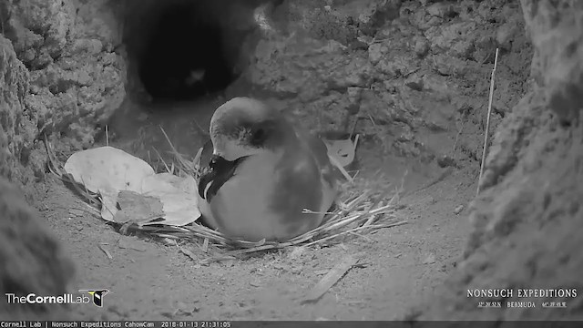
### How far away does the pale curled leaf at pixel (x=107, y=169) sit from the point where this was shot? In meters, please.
Around 0.959 meters.

